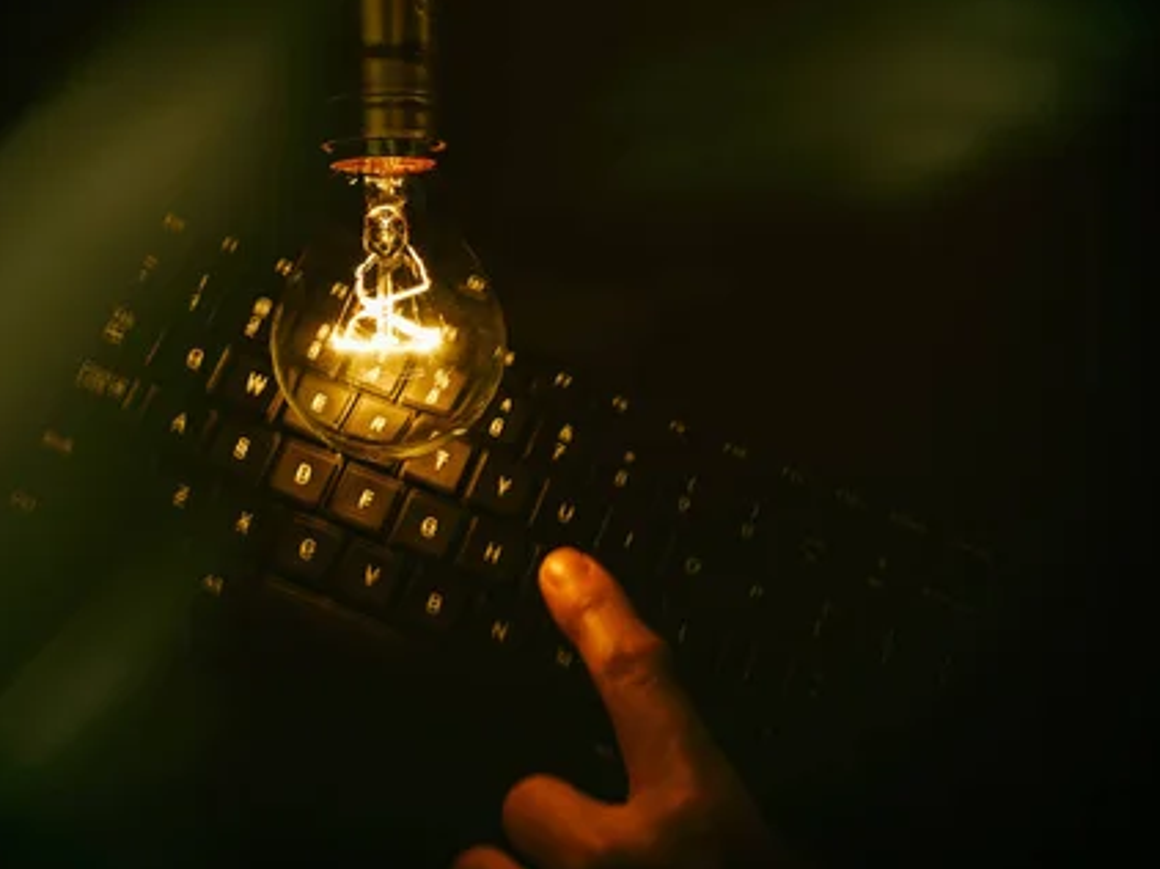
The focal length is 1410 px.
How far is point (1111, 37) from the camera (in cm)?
44.0
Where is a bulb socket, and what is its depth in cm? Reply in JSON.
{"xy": [383, 42], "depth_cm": 39.9}
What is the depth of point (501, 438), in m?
0.416
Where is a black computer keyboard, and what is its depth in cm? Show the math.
Pixel: (487, 512)
Endpoints: (67, 389), (966, 661)
Apparent size = √((966 - 67)² + (661 - 389)²) = 939 px
True size ≈ 27.3 cm
Depth = focal length × true size / apparent size = 1410 × 27.3 / 939 = 41.0 cm
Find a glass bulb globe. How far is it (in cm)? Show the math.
Pixel: (388, 331)
Endpoints: (386, 182), (388, 460)
Apparent size = √((388 - 386)² + (460 - 182)²) = 278 px
True size ≈ 8.5 cm
Depth = focal length × true size / apparent size = 1410 × 8.5 / 278 = 43.1 cm
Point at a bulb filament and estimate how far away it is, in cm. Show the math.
Pixel: (388, 287)
Endpoints: (386, 353), (391, 182)
Apparent size = √((391 - 386)² + (353 - 182)²) = 171 px
True size ≈ 5.3 cm
Depth = focal length × true size / apparent size = 1410 × 5.3 / 171 = 43.7 cm
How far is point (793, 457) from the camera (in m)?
0.425
